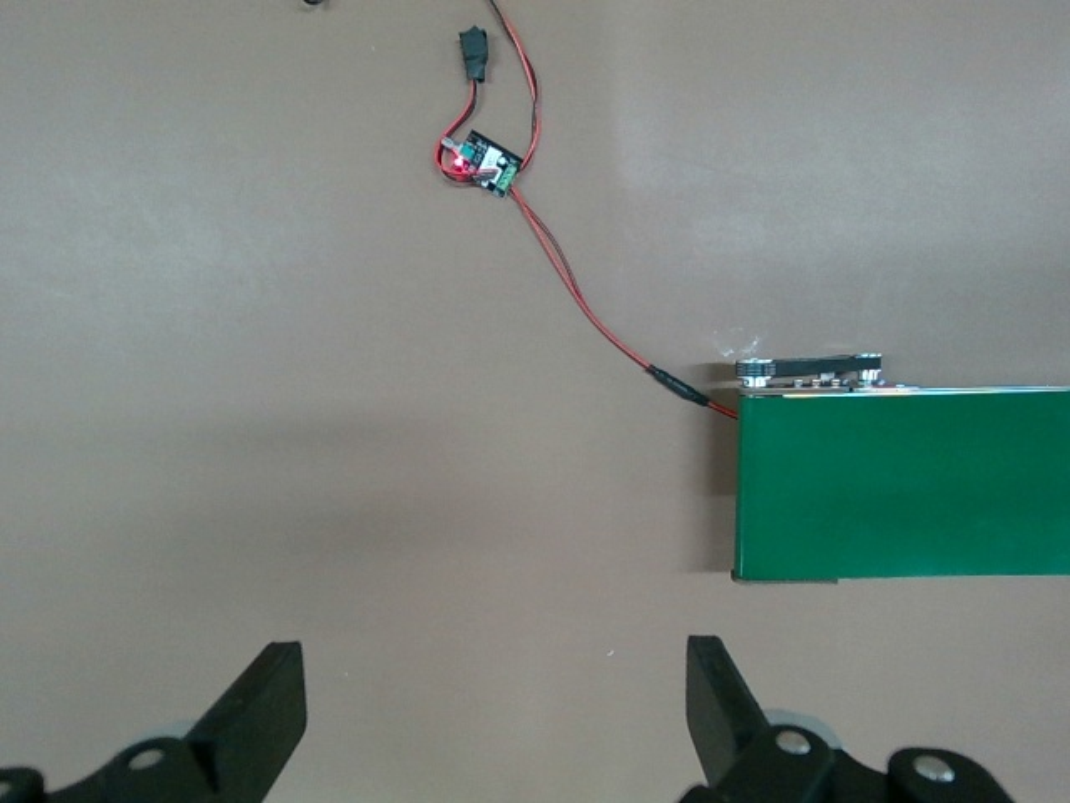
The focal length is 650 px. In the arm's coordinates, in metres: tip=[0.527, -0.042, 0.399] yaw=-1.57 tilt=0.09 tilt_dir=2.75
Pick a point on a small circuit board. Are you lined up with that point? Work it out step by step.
Small circuit board: at (495, 166)
Spot straight below the gripper: (545, 398)
Gap right in the picture ≈ -0.036 m
Gap up in the picture ≈ 0.193 m
Picture right, in the arm's axes = (cos(yaw), sin(yaw)) = (cos(-1.57), sin(-1.57)) = (0.001, -1.000)
Picture up, in the arm's axes = (-sin(yaw), cos(yaw)) = (1.000, 0.001)
Move = gap right · picture right + gap up · picture up = -0.036 · (0.001, -1.000) + 0.193 · (1.000, 0.001) = (0.193, 0.036) m
Goal = tip + move = (0.527, -0.042) + (0.193, 0.036) = (0.720, -0.006) m
Distance to move = √(0.193² + 0.036²) = 0.196 m
Lined up (within 0.02 m)? 0.196 ≥ 0.02, so no
